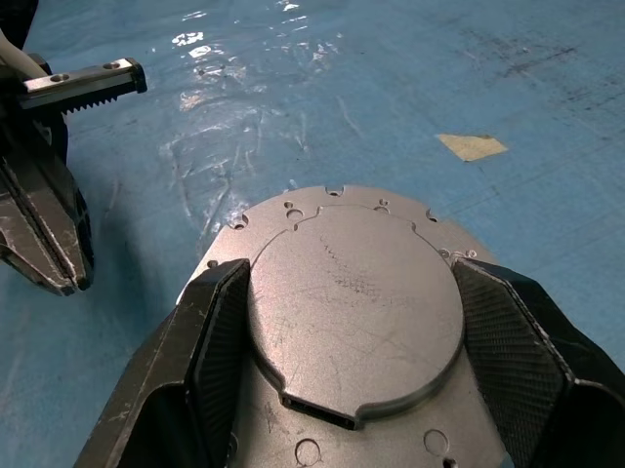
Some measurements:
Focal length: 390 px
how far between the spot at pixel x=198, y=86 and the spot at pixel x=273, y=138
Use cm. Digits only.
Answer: 9.9
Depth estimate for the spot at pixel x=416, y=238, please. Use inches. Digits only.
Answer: 4.2
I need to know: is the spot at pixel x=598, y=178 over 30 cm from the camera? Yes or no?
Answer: no
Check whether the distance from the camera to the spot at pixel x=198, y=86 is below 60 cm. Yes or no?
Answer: yes
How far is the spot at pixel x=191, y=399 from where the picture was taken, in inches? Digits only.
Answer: 2.4
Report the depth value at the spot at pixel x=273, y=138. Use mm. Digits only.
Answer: 228
